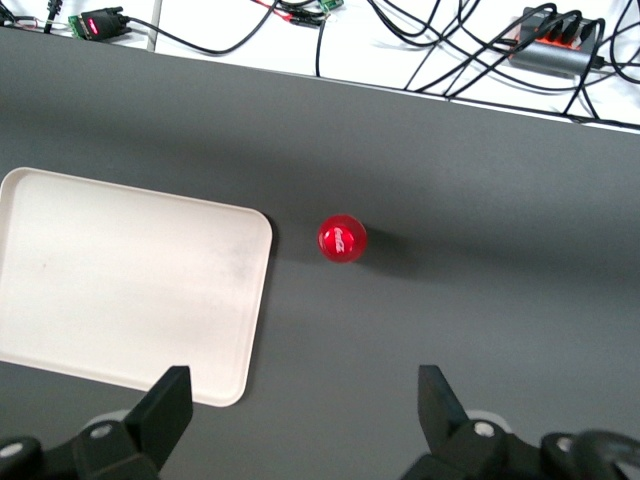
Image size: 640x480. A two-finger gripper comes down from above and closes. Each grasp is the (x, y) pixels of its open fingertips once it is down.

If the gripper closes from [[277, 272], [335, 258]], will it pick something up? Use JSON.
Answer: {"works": false, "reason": "finger_hits_object"}

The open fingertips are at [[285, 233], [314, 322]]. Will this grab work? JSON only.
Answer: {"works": false, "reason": "misses"}

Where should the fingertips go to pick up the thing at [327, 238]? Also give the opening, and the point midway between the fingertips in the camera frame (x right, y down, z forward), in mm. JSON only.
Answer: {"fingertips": [[309, 250], [367, 233]], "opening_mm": 55, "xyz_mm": [13, 1, 356]}

